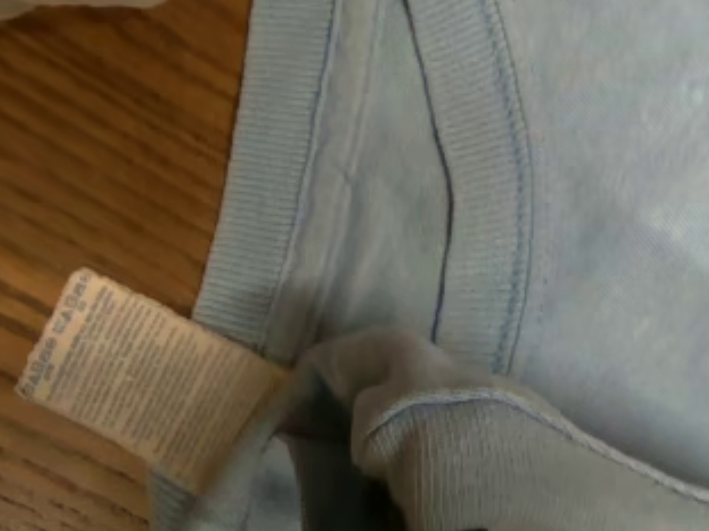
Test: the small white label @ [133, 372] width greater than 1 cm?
Yes
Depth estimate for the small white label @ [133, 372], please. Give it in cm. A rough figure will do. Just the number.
14
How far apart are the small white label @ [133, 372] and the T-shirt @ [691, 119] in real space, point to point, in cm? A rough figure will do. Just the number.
13
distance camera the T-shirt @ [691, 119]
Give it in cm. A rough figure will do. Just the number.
16
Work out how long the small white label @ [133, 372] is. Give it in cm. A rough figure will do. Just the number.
4
